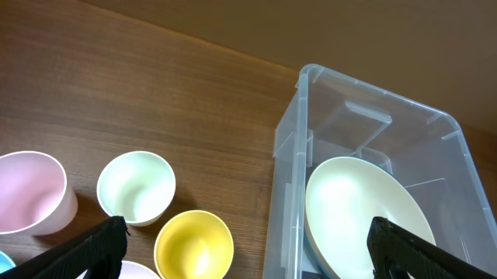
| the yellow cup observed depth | 31.5 cm |
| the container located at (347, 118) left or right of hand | right |
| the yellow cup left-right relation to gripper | left |
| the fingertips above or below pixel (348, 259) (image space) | above |
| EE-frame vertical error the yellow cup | 18.3 cm down |
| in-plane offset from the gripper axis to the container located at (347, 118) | 16.1 cm right and 7.9 cm down |
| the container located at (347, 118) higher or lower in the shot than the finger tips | higher |
